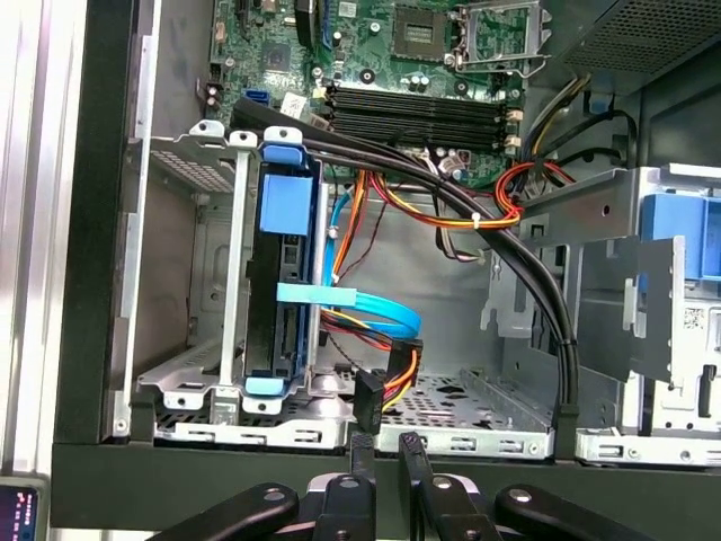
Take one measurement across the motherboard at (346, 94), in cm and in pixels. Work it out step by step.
Real size ≈ 24.6 cm
Edge pixels: (206, 94), (523, 94)
Apparent size = 523 - 206 = 317 px
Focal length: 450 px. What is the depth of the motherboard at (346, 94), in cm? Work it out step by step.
Distance = focal length · real size / apparent size = 450 · 24.6 / 317 = 34.9 cm
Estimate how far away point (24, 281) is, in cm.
34.5
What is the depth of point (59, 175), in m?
0.347
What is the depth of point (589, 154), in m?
0.367
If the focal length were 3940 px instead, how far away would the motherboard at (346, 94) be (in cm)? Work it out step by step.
Distance = focal length · real size / apparent size = 3940 · 24.6 / 317 = 305.8 cm
